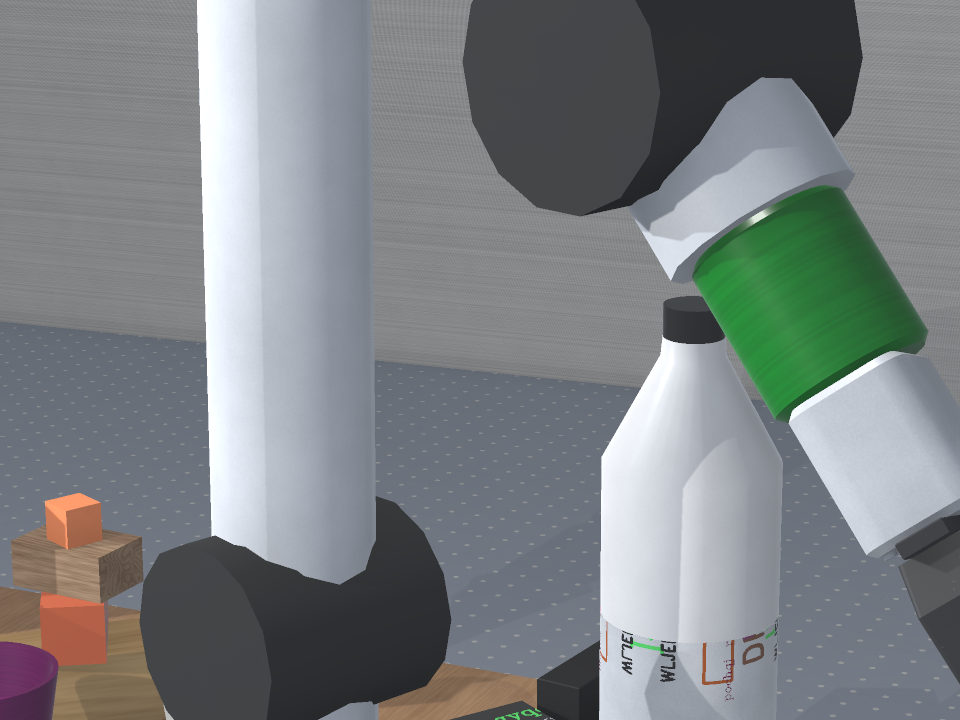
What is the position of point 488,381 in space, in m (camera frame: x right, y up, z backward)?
(0.015, -0.038, -4.710)

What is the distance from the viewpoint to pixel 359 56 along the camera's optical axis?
1103mm

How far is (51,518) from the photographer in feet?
5.048

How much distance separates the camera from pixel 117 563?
1.532 m

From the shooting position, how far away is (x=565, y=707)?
4.983ft

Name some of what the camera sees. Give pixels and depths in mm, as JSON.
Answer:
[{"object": "block", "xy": [73, 520], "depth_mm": 1528}]

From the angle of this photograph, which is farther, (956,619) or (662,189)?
(662,189)

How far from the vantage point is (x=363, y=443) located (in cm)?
115.0

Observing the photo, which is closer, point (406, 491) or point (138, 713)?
point (138, 713)

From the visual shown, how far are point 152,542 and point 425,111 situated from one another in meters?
1.124

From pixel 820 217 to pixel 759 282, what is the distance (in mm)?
30

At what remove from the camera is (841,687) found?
3.362 m

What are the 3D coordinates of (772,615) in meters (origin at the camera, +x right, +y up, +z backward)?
(0.142, -0.124, -1.286)

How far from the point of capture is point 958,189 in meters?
4.367

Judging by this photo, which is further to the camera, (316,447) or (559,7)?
(316,447)

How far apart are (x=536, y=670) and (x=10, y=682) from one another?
6.523 ft

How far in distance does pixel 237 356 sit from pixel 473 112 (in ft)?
0.775

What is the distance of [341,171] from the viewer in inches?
43.61
